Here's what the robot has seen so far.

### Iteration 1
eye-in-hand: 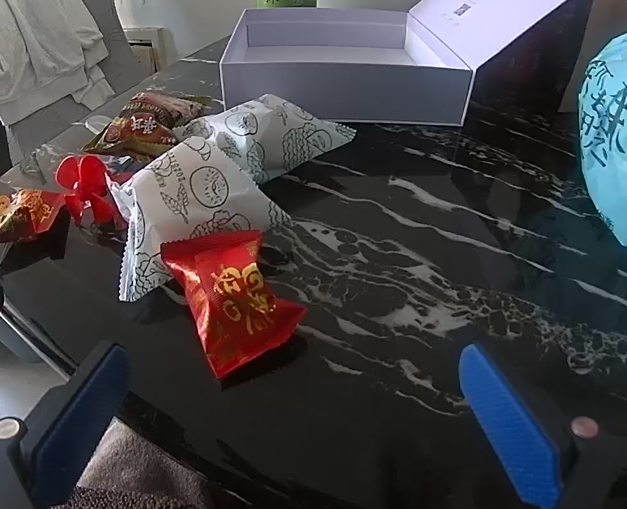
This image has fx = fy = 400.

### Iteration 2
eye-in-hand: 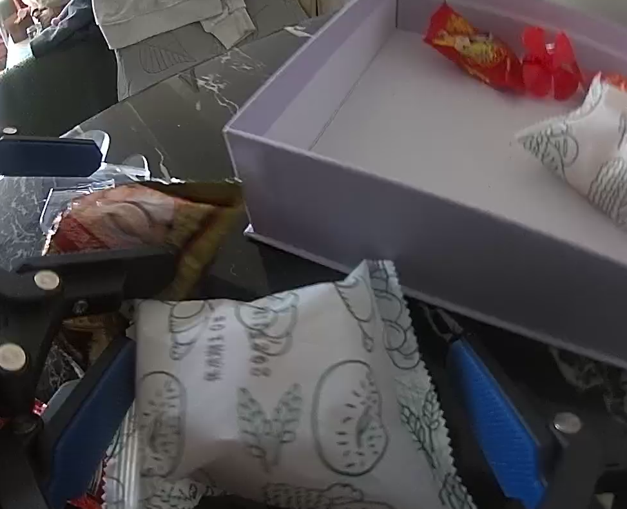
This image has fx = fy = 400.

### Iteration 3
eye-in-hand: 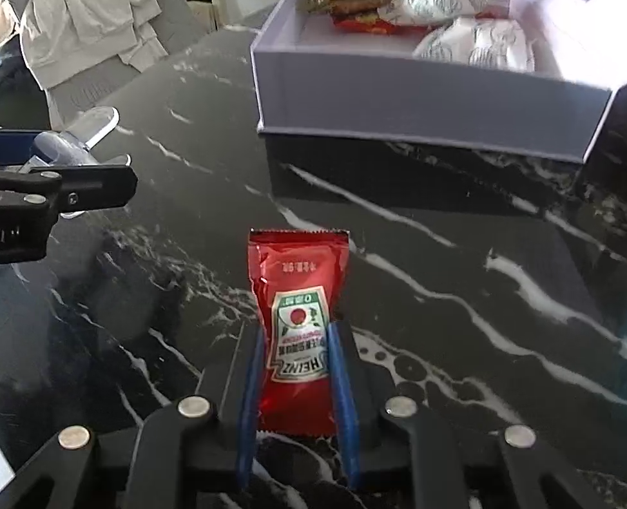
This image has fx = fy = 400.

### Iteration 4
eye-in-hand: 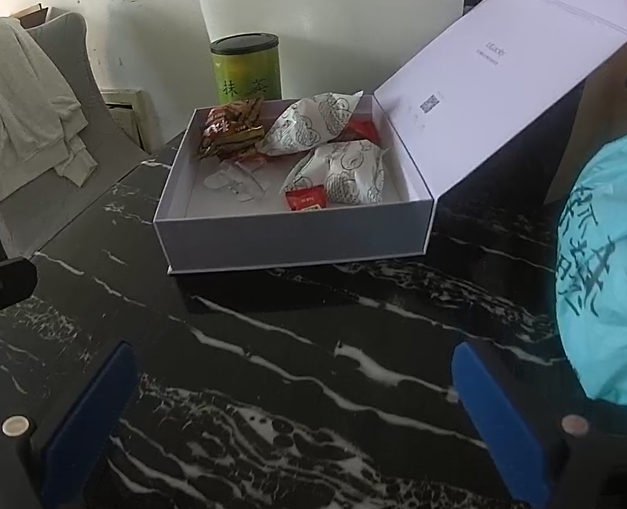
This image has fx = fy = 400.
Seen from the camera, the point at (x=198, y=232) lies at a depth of 29.9 cm.
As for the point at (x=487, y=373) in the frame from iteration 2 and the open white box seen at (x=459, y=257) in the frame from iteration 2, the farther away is the open white box seen at (x=459, y=257) in the frame from iteration 2.
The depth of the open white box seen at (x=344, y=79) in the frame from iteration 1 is 30.4 cm.
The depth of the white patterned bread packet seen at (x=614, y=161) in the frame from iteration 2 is 13.7 cm.
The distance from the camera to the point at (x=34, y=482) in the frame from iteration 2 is 4.9 cm.
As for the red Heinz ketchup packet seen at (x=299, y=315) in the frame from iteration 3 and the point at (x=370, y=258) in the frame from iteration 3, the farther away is the point at (x=370, y=258) in the frame from iteration 3.
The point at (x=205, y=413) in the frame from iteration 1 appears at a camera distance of 16.3 cm.
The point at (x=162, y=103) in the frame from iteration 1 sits 26.3 cm from the camera.
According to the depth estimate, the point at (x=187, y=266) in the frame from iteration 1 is 18.3 cm from the camera.
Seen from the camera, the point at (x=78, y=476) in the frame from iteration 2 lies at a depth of 6.6 cm.
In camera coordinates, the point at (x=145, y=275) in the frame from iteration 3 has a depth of 18.0 cm.
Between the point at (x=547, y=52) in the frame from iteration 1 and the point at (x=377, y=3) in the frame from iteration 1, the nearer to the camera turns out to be the point at (x=547, y=52) in the frame from iteration 1.
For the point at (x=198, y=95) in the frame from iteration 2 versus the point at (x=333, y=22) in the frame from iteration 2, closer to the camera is the point at (x=333, y=22) in the frame from iteration 2.
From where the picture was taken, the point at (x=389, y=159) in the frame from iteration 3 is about 22.1 cm away.
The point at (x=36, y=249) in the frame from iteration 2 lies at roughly 17.4 cm from the camera.
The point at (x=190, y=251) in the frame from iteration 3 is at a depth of 18.7 cm.
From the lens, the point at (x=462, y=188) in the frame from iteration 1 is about 27.7 cm away.
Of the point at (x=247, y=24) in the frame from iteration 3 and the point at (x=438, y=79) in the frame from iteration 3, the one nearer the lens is the point at (x=438, y=79) in the frame from iteration 3.
